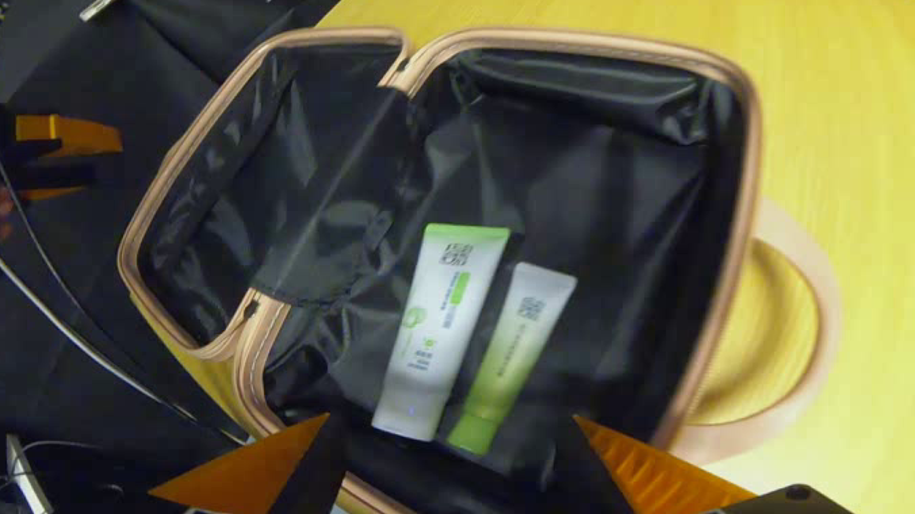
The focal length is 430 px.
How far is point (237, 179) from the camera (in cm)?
34.8
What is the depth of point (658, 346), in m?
0.201
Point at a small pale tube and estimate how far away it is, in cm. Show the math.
Pixel: (459, 248)
Endpoints: (403, 314), (468, 338)
Size in the image = sqrt((468 - 403)^2 + (338 - 314)^2) = 69 px
Physical size ≈ 4.0 cm
Distance from the camera = focal length * physical size / size in the image = 430 * 4.0 / 69 = 24.9 cm
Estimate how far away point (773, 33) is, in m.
0.245
